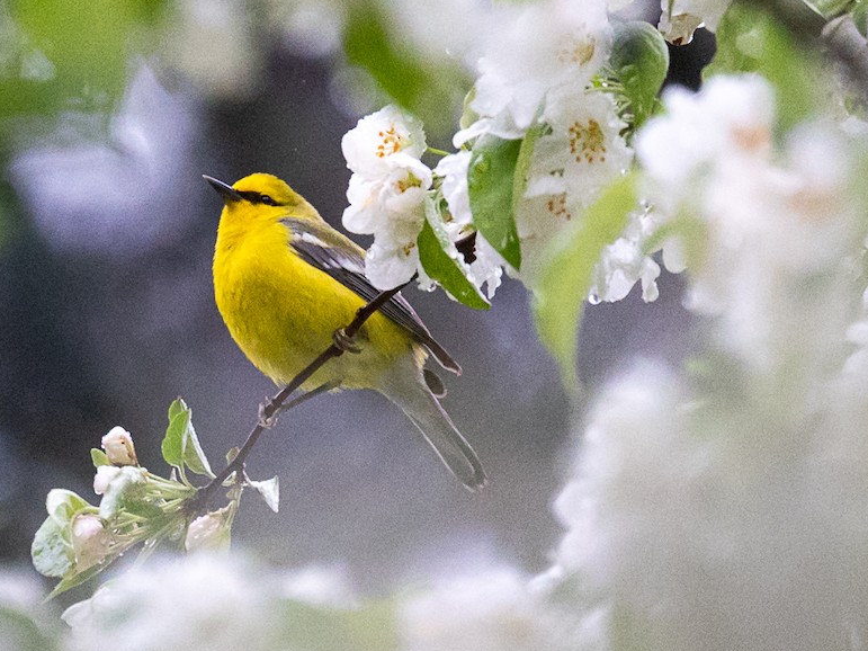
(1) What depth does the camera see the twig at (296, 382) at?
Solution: Maybe 52.1 centimeters.
